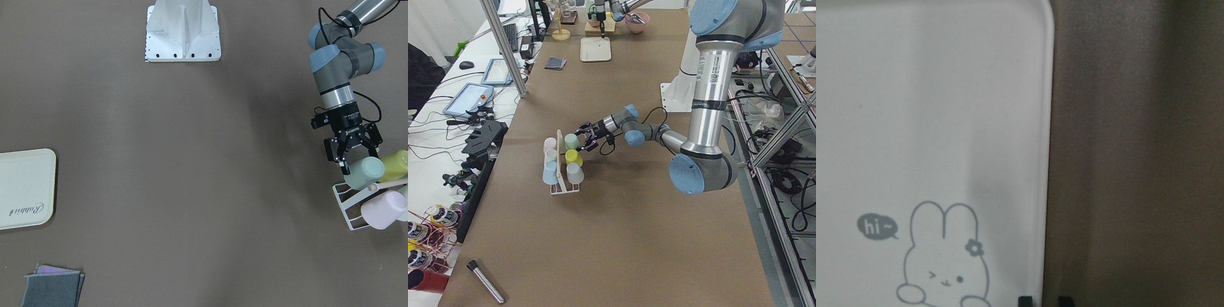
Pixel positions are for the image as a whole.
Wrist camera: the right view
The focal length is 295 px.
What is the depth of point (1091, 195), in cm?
14.7
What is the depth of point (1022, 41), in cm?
15.0
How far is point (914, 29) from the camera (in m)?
0.168
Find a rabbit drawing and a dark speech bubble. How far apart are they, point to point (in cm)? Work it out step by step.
Rabbit drawing: at (944, 262), depth ≈ 16.9 cm
Dark speech bubble: at (877, 226), depth ≈ 17.8 cm
Offset across the image ≈ 4.6 cm
Depth offset = 17.8 - 16.9 = 0.9 cm
Straight-line distance = √(offset across the image² + depth offset²) = √(4.6² + 0.9²) = 4.7 cm
